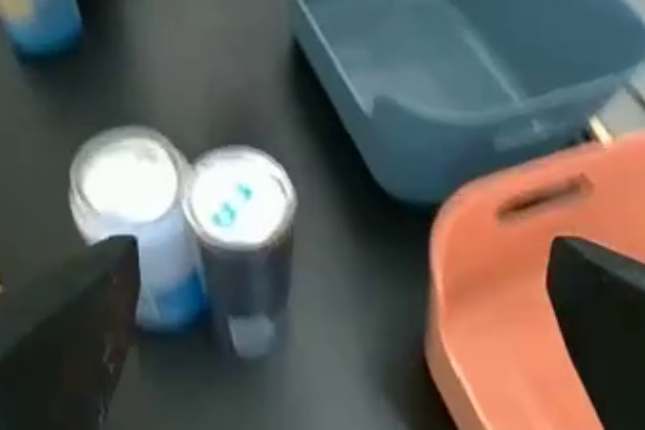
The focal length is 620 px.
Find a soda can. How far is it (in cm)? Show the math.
Location: (240, 202)
Edges: (198, 252), (290, 252)
Apparent span = 290 - 198 = 92 px
Actual span: about 4.3 cm
Distance from the camera = focal length * actual span / apparent span = 620 * 4.3 / 92 = 29.0 cm
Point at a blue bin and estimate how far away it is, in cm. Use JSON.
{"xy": [472, 42], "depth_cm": 55.1}
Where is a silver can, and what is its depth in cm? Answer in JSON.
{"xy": [130, 166], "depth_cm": 31.6}
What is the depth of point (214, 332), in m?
0.38
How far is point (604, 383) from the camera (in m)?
0.09
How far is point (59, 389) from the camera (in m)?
0.08
